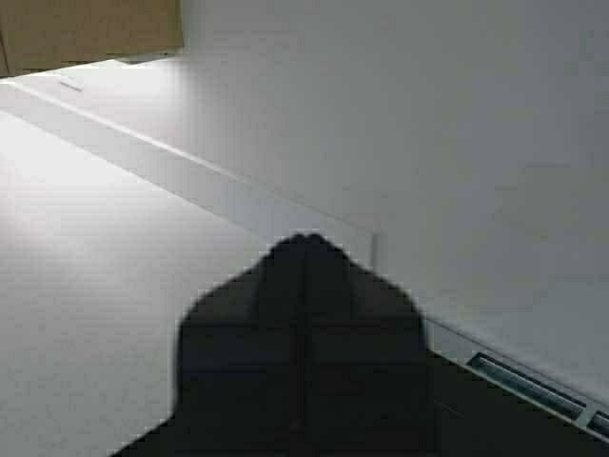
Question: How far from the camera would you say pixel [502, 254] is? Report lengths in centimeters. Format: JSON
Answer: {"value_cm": 77.7}

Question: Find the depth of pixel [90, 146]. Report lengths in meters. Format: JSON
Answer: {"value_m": 1.400}

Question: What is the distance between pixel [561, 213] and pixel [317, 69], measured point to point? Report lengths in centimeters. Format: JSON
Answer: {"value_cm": 39.4}

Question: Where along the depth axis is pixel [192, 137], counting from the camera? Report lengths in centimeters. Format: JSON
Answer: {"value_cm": 113.2}

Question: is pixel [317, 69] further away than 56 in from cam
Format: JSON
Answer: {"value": false}

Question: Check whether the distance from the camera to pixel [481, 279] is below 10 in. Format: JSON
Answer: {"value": false}

